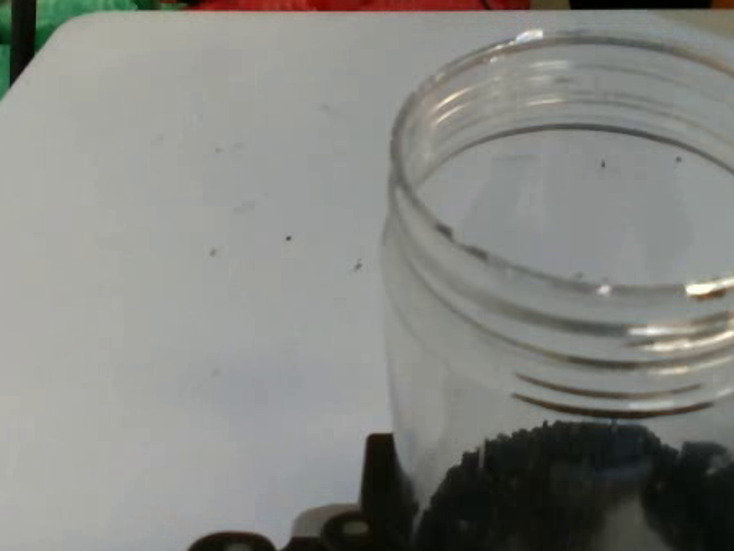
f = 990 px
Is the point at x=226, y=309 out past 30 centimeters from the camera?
yes

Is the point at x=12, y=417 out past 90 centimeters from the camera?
no

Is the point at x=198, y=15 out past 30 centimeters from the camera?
yes

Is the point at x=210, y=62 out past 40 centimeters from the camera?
yes

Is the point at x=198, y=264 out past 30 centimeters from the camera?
yes

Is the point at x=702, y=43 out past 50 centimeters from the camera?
yes

